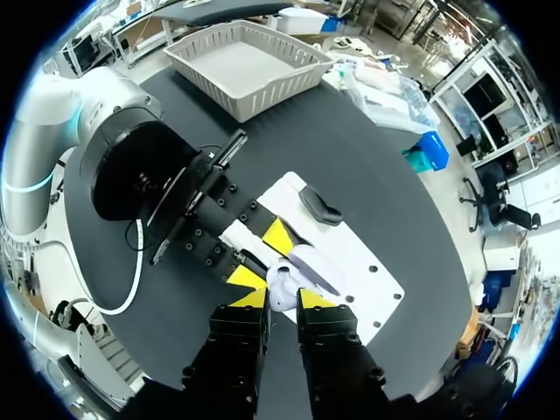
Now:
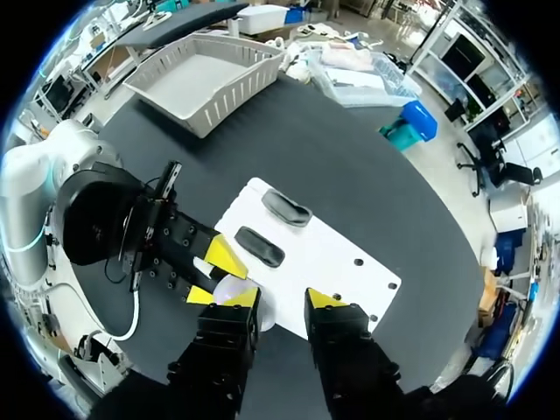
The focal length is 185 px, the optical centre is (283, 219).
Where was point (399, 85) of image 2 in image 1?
[422, 113]
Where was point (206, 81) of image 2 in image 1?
[250, 70]
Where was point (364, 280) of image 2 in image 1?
[374, 286]
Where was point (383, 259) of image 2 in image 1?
[392, 270]
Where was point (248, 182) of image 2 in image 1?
[284, 175]
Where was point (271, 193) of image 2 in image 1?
[309, 190]
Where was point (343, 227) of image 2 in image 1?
[363, 233]
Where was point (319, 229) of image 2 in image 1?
[343, 232]
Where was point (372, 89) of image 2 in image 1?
[398, 112]
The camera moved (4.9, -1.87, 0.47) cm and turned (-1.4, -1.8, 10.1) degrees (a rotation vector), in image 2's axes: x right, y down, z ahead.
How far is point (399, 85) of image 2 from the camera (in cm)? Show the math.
Match in image 1: (422, 113)
Lens distortion: too large to triangulate
Depth ≈ 44.4 cm
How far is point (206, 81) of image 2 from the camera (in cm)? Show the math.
Match in image 1: (250, 70)
Lens distortion: too large to triangulate
Depth ≈ 31.4 cm
